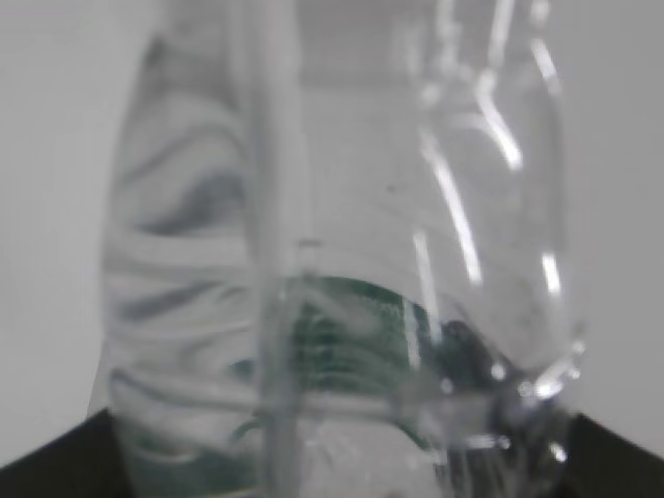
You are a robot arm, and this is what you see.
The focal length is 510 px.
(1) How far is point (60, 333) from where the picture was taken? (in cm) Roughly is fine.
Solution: 45
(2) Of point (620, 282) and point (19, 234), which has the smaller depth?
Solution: point (620, 282)
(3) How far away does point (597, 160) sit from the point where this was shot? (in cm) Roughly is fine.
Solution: 33
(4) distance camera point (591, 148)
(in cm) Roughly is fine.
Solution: 33
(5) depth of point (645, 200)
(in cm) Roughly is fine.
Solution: 32
